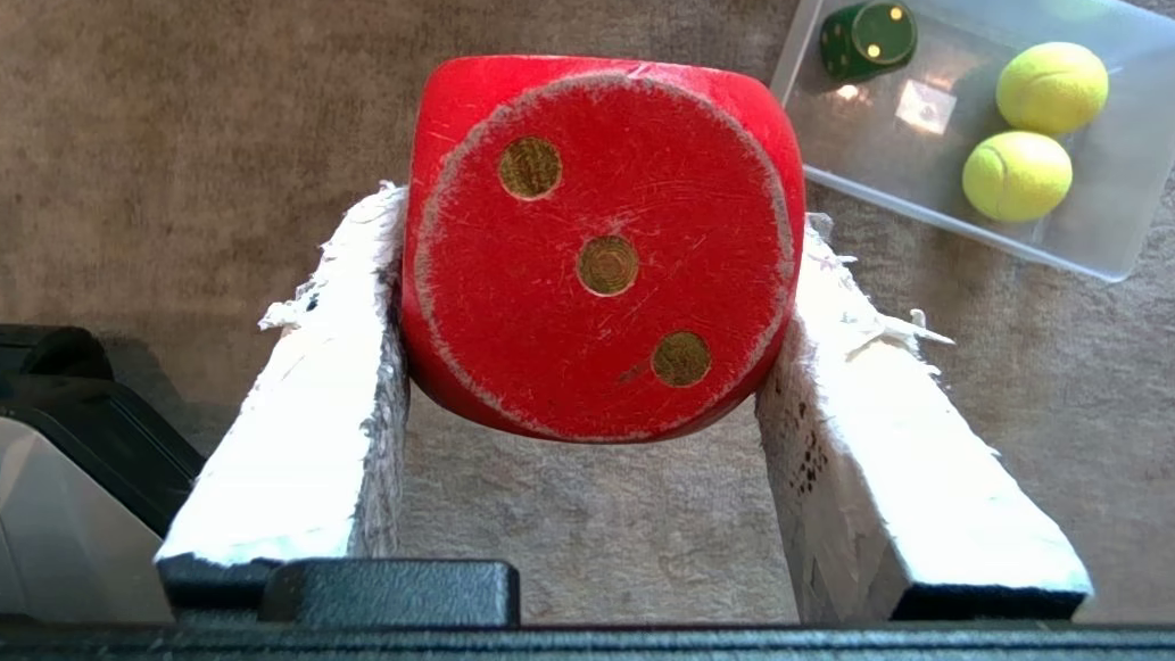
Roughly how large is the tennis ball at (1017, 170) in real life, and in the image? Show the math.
Actual span ~ 6.4 cm
Endpoints: (1017, 131), (1017, 221)
Span in pixels = 221 - 131 = 90 px
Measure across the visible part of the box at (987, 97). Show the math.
Actual span ~ 27.0 cm
Endpoints: (792, 25), (1171, 166)
Span in pixels = sqrt((1171 - 792)**2 + (166 - 25)**2) = 404 px
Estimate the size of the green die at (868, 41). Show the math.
Actual span ~ 5.0 cm
Endpoints: (856, 5), (879, 74)
Span in pixels = sqrt((879 - 856)**2 + (74 - 5)**2) = 73 px
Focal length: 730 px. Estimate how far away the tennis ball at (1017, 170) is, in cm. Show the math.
Distance from the camera = focal length * actual span / span in pixels = 730 * 6.4 / 90 = 51.9 cm
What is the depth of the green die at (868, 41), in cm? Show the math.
Distance from the camera = focal length * actual span / span in pixels = 730 * 5.0 / 73 = 50.0 cm
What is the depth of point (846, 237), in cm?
55.9
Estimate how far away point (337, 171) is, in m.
0.560
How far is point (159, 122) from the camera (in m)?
0.559
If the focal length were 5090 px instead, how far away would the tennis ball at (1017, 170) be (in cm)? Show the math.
Distance from the camera = focal length * actual span / span in pixels = 5090 * 6.4 / 90 = 362.0 cm
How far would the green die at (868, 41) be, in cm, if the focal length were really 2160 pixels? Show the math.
Distance from the camera = focal length * actual span / span in pixels = 2160 * 5.0 / 73 = 147.9 cm
